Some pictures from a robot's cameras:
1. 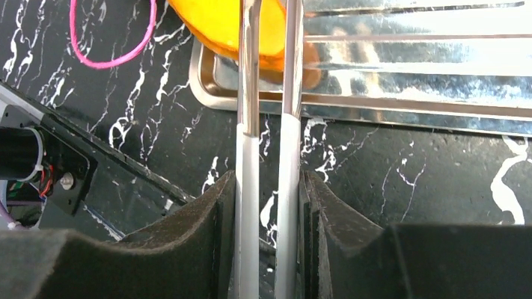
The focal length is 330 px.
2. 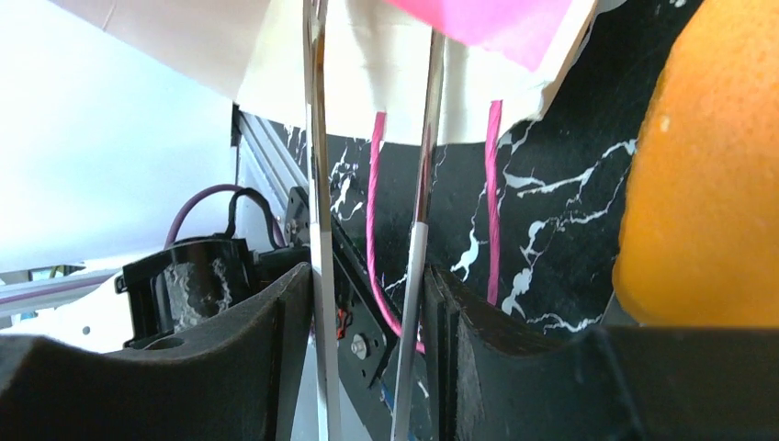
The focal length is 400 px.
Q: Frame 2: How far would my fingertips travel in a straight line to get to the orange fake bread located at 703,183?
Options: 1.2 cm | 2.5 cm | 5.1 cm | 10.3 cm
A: 10.3 cm
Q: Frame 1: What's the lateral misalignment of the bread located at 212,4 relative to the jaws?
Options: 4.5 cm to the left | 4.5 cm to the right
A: 4.5 cm to the left
